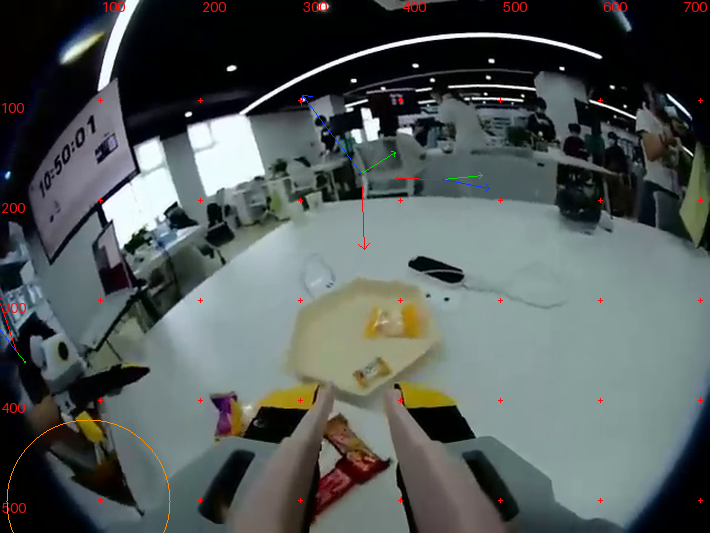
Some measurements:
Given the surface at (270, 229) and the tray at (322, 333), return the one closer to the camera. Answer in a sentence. Looking at the surface at (270, 229) and the tray at (322, 333), the camera sits closer to the tray at (322, 333).
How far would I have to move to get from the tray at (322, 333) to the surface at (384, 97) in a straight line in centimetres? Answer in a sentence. Between the tray at (322, 333) and the surface at (384, 97), the distance is 280.3 centimetres.
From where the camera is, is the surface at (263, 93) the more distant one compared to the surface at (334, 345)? Yes
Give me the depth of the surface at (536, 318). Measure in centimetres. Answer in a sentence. The distance between the lens and the surface at (536, 318) is 28.0 centimetres.
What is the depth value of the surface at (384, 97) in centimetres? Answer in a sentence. From the viewpoint of this photo, the surface at (384, 97) is 212.7 centimetres away.
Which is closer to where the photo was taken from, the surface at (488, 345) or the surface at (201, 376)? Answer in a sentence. Checking the surface at (488, 345) against the surface at (201, 376), the one with less depth is the surface at (488, 345).
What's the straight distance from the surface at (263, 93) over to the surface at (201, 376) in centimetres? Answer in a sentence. The distance from the surface at (263, 93) to the surface at (201, 376) is 539.2 centimetres.
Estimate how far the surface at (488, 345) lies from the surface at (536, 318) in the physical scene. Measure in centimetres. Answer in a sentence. From the surface at (536, 318) to the surface at (488, 345) it is 10.1 centimetres.
